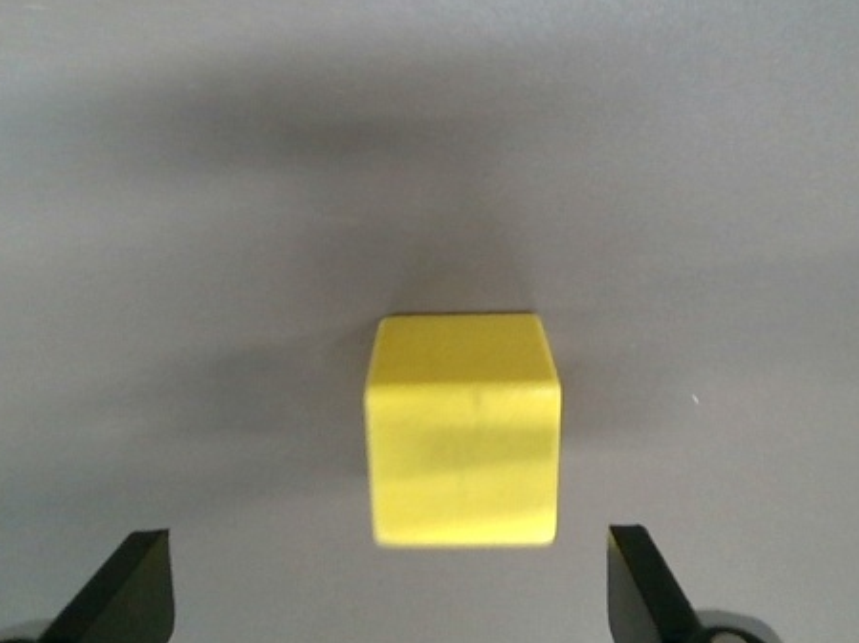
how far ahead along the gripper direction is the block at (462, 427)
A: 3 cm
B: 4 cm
A
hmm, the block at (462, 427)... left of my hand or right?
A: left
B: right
B
